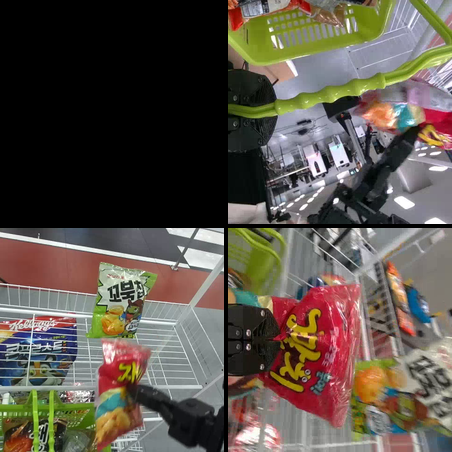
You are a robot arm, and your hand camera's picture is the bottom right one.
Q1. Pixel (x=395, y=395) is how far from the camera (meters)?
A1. 0.317 meters from the camera.

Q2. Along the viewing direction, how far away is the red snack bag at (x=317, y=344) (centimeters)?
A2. Depth: 17.6 centimeters.

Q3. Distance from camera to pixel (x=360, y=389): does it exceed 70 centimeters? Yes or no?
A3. No

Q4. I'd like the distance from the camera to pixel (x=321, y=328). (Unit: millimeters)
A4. 181 millimeters or so.

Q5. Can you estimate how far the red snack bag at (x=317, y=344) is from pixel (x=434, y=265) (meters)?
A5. ~1.951 meters

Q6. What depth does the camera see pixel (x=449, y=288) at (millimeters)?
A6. Around 1923 millimeters.

